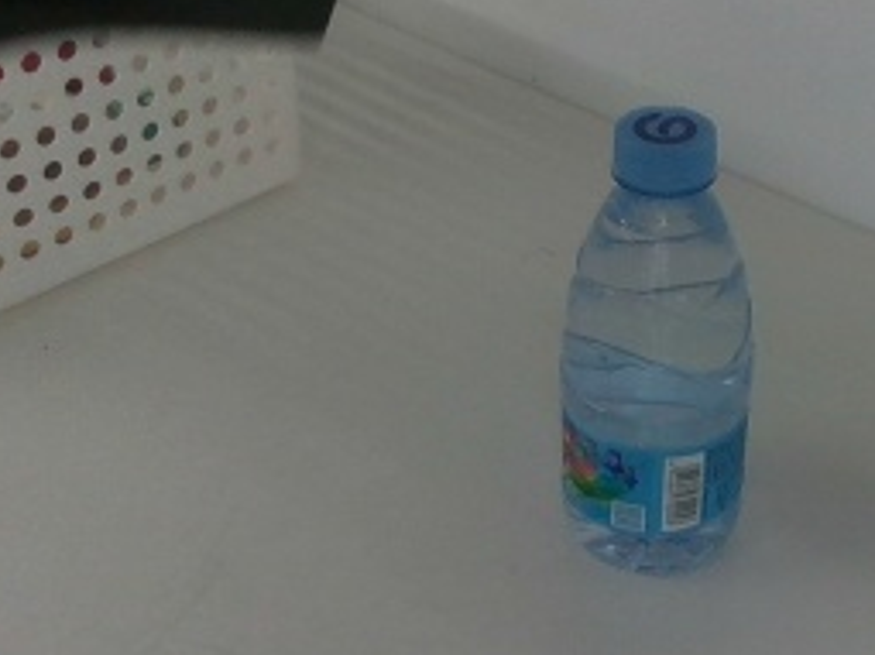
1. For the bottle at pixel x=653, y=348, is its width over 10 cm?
nope
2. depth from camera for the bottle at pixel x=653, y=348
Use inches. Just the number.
19.1
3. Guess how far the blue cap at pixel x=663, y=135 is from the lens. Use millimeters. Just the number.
473
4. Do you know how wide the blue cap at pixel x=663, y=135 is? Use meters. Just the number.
0.030
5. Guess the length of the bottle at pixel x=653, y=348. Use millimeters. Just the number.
159
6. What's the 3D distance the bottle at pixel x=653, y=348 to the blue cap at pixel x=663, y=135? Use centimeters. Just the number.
6.6
